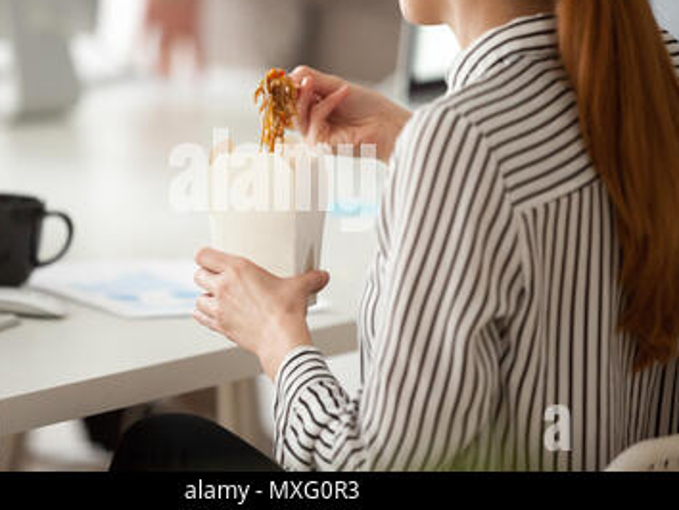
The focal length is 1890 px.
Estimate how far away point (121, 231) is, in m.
2.170
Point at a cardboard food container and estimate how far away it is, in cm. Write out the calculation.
Location: (269, 206)
Endpoints: (229, 142), (315, 300)
Apparent size = sqrt((315 - 229)^2 + (300 - 142)^2) = 180 px
True size: about 15.1 cm
Depth = focal length * true size / apparent size = 1890 * 15.1 / 180 = 158.6 cm
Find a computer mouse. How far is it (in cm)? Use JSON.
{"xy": [16, 301], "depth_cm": 175.4}
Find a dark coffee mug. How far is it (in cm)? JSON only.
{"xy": [4, 238], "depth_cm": 182.3}
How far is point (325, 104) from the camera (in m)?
1.778
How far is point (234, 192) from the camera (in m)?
1.591
